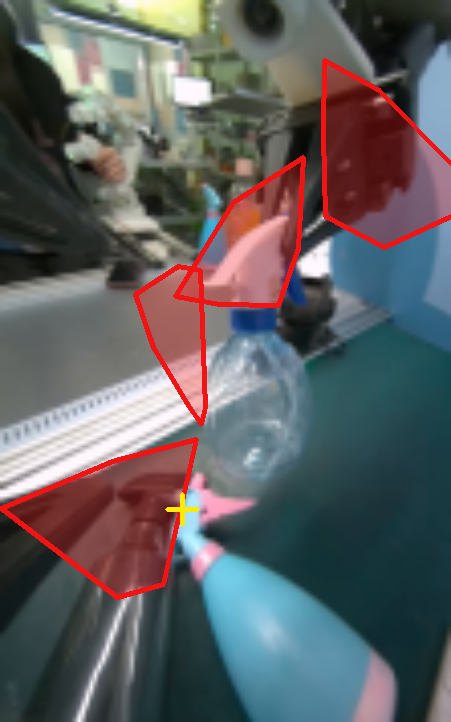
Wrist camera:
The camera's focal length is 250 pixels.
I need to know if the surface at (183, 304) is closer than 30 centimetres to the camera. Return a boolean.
false
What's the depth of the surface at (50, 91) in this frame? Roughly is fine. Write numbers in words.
eighty-three centimetres
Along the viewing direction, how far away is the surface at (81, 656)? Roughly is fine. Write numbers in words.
seventeen centimetres
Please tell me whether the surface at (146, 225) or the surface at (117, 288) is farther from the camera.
the surface at (146, 225)
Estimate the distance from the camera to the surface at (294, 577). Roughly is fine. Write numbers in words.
twenty-six centimetres
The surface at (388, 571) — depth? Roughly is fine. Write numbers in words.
twenty-six centimetres
